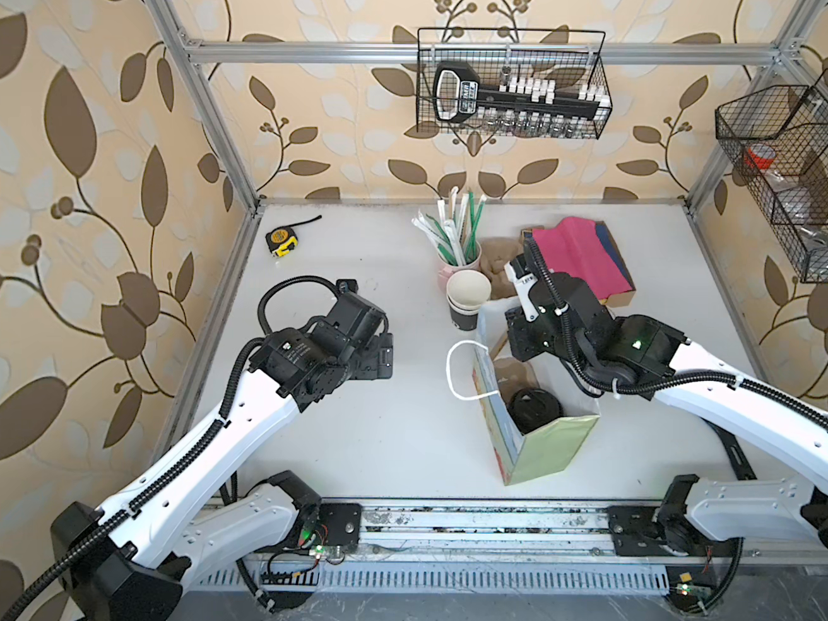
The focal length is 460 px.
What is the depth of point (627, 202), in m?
1.260
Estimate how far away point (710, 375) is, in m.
0.476
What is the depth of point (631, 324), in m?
0.553
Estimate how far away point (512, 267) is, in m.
0.665
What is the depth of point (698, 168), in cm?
117.5
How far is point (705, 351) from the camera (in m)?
0.497
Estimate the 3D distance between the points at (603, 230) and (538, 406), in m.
0.522
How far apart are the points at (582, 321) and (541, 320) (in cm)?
4.8
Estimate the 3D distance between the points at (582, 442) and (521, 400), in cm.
11.0
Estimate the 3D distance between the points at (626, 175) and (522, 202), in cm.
27.4
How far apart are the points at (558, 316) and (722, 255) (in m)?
0.848
